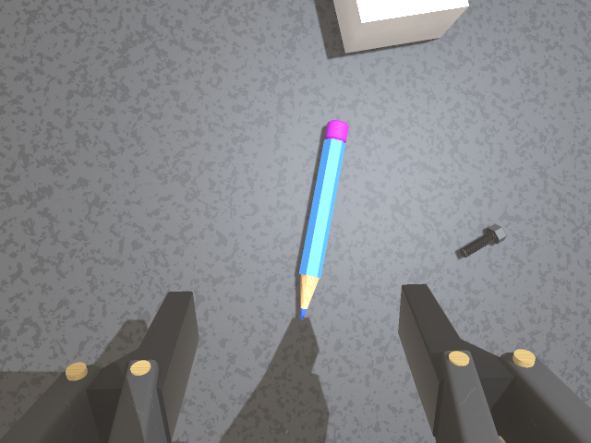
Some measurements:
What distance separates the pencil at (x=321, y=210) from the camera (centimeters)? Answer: 21.5 cm.
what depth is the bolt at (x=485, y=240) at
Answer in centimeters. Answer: 22.7 cm.
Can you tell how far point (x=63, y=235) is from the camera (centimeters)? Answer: 20.8 cm.
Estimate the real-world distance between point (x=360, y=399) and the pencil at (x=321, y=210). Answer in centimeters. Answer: 8.8 cm.
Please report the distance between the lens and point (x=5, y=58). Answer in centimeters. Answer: 21.2 cm.
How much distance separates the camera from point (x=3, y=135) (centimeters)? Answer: 20.9 cm.
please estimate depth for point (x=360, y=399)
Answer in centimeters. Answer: 21.9 cm.
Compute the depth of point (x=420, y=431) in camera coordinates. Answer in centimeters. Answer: 22.1 cm.
